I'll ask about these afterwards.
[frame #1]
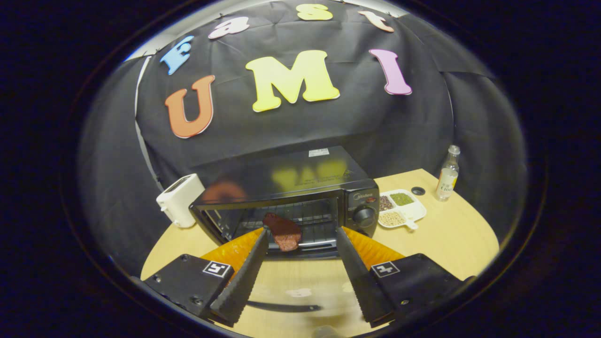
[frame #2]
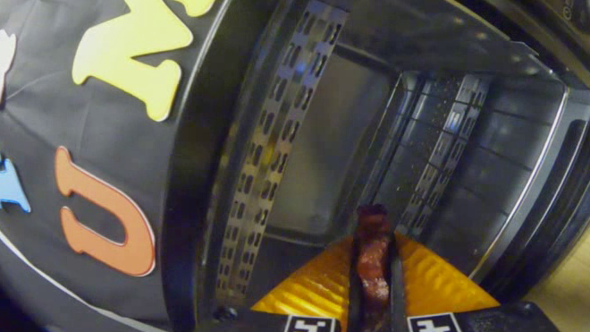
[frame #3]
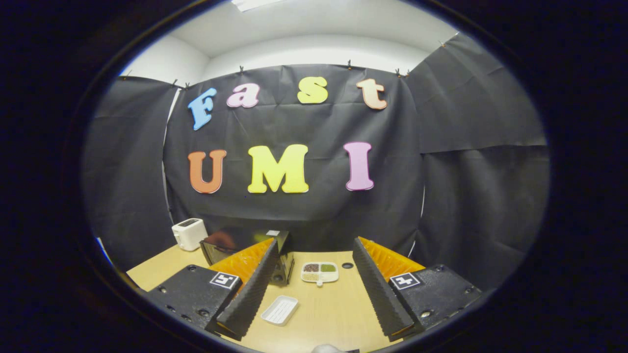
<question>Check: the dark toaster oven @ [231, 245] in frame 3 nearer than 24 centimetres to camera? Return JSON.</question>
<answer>{"value": false}</answer>
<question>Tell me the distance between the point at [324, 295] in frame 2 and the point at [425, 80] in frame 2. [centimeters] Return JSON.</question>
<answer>{"value_cm": 22}</answer>
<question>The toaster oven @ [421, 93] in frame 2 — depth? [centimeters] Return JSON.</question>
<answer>{"value_cm": 23}</answer>
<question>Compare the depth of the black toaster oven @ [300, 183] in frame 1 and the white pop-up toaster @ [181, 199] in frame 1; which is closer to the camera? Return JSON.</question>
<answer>{"value": "black toaster oven"}</answer>
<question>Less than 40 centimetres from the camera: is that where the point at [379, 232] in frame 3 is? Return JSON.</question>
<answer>{"value": false}</answer>
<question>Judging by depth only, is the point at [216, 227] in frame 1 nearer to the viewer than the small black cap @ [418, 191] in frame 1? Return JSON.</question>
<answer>{"value": true}</answer>
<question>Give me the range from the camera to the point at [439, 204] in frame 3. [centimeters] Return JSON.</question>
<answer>{"value_cm": 67}</answer>
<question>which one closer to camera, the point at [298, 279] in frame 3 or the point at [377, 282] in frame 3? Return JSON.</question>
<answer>{"value": "point at [377, 282] in frame 3"}</answer>
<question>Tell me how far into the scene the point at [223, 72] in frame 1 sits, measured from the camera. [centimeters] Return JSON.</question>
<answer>{"value_cm": 45}</answer>
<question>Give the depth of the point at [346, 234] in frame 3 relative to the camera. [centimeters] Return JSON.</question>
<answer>{"value_cm": 86}</answer>
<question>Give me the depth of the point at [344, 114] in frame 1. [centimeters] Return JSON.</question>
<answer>{"value_cm": 56}</answer>
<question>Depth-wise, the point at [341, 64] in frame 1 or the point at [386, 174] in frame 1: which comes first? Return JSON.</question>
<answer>{"value": "point at [341, 64] in frame 1"}</answer>
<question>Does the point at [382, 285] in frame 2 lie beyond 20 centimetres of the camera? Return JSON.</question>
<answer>{"value": false}</answer>
